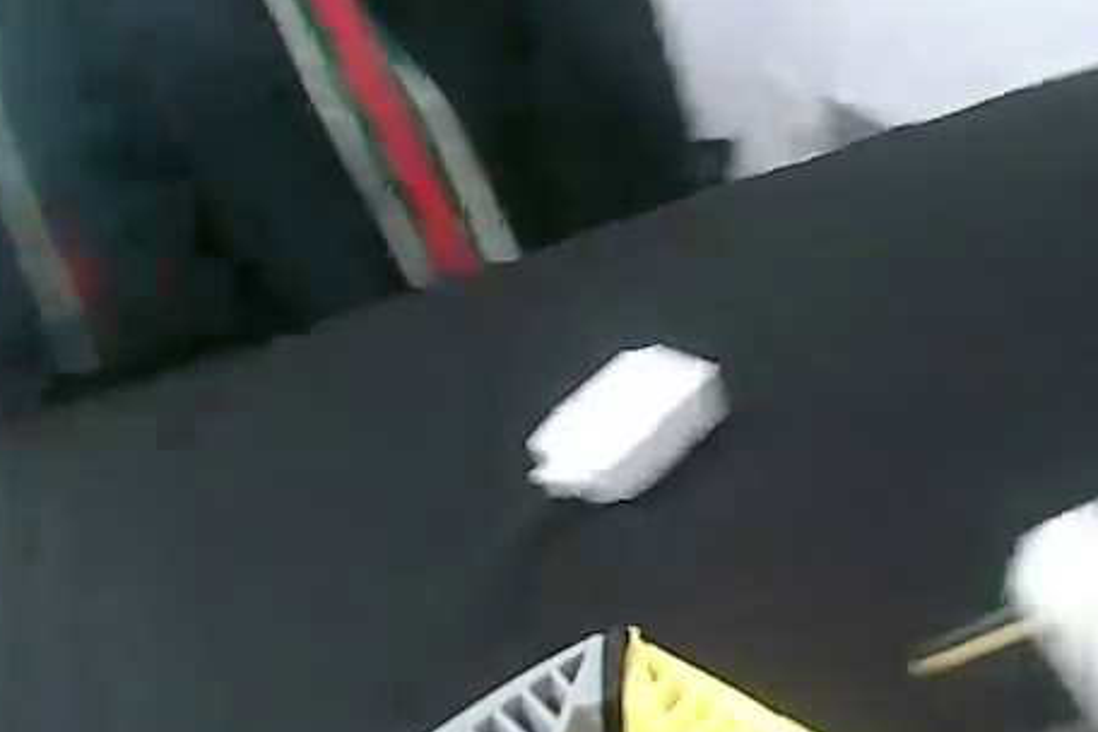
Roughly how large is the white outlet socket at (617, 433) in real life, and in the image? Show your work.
Actual span ≈ 6.1 cm
Edge pixels: (552, 496), (699, 357)
Span in the image = √((699 - 552)² + (496 - 357)²) = 202 px
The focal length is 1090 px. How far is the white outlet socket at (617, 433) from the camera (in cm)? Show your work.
Distance = focal length · actual span / span in the image = 1090 · 6.1 / 202 = 32.9 cm
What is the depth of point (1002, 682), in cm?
24.6
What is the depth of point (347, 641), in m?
0.297
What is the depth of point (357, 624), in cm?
30.1
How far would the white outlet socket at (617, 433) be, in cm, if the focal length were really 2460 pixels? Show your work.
Distance = focal length · actual span / span in the image = 2460 · 6.1 / 202 = 74.3 cm
